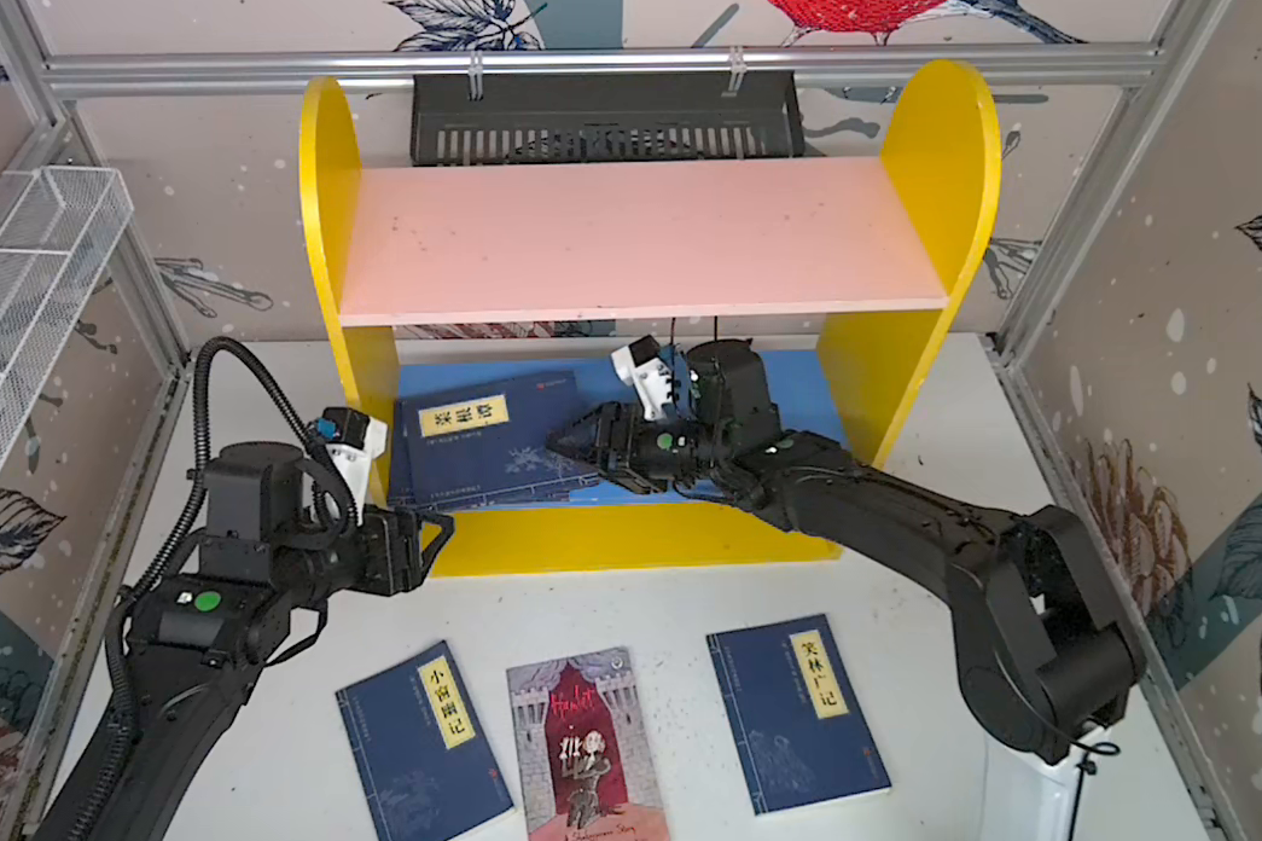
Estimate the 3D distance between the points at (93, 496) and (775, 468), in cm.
86.7
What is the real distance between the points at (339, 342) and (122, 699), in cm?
31.5
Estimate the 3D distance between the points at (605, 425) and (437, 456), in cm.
18.9
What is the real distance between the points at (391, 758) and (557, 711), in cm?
16.9
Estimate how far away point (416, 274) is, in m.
0.73
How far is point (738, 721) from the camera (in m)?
0.88
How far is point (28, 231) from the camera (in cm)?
90.3
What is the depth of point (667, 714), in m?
0.90
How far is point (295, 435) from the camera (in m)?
0.68
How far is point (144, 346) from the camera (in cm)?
121.7
